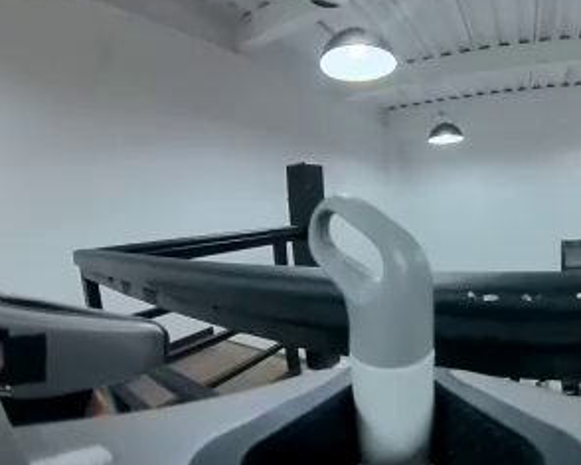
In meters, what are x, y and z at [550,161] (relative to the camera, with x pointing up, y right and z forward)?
(1.204, 4.108, 3.500)

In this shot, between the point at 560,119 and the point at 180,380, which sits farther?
the point at 560,119

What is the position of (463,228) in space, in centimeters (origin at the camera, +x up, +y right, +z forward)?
(5.8, 298.0, 460.4)

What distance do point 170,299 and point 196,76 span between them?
2.523 metres

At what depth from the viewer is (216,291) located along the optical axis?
1.175 feet

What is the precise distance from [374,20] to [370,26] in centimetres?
13.5

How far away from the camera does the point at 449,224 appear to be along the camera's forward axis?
477.0cm

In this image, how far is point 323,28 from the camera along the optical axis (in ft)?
9.205

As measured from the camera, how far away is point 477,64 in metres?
2.801

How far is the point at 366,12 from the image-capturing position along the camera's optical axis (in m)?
2.467

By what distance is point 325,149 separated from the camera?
383.5 cm

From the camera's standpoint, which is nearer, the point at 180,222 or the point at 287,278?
the point at 287,278

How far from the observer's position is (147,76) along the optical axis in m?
2.178

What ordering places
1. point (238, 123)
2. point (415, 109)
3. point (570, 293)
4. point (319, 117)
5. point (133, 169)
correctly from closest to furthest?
point (570, 293) → point (133, 169) → point (238, 123) → point (319, 117) → point (415, 109)

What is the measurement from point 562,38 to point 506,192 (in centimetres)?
266.9

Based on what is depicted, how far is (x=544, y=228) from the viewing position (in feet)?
12.064

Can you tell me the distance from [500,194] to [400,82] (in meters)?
2.620

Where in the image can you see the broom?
(376, 359)
